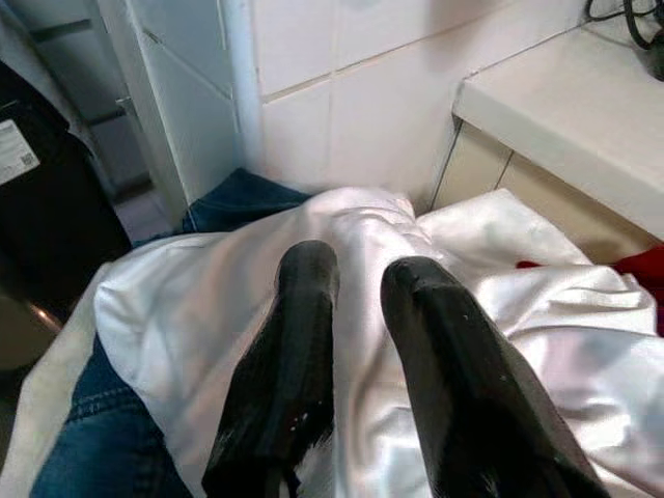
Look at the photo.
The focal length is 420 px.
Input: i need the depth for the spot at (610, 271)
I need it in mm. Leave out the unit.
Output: 229
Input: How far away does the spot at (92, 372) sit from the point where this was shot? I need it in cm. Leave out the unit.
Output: 21.0
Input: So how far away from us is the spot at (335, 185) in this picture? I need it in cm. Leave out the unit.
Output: 33.8
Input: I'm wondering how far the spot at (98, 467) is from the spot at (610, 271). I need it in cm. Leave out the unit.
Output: 27.1
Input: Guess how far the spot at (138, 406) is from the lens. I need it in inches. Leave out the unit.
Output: 7.7
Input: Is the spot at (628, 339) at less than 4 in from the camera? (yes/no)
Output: no
